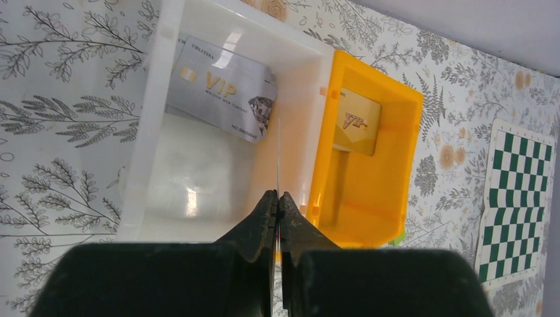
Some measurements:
[request] For this image, determine the depth of the gold VIP card seen at (356, 121).
[reply] around 27.9 centimeters
[request] Tell which is farther away: the white rectangular plastic bin seen at (152, 132) or the thin pale card seen at (278, 152).
[reply] the thin pale card
[request] depth of the orange plastic bin seen at (409, 132)
[reply] around 27.3 centimeters
